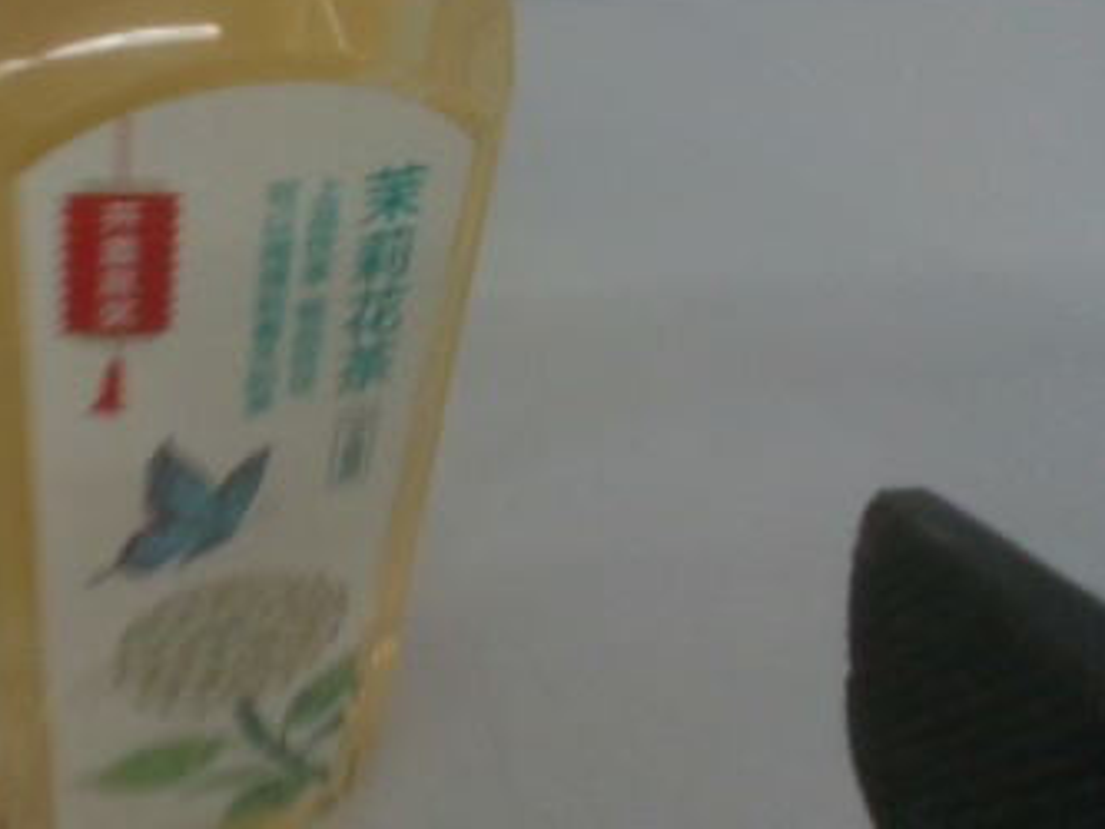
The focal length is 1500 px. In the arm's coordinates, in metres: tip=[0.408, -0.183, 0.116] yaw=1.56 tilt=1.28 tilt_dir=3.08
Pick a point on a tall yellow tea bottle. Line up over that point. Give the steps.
Tall yellow tea bottle: at (207, 300)
Where the gripper would land: below the picture
Gap right in the picture ≈ -0.017 m
Gap up in the picture ≈ 0.034 m
Picture right, in the arm's axes = (cos(yaw), sin(yaw)) = (cos(1.56), sin(1.56)) = (0.011, 1.000)
Picture up, in the arm's axes = (-sin(yaw), cos(yaw)) = (-1.000, 0.011)
Move = gap right × picture right + gap up × picture up = -0.017 × (0.011, 1.000) + 0.034 × (-1.000, 0.011) = (-0.034, -0.017) m
New position = tip + move = (0.408, -0.183) + (-0.034, -0.017) = (0.374, -0.200) m
Distance to move = √((-0.034)² + (-0.017)²) = 0.038 m
Lined up to begin with (within 0.02 m)? 0.038 ≥ 0.02, so no
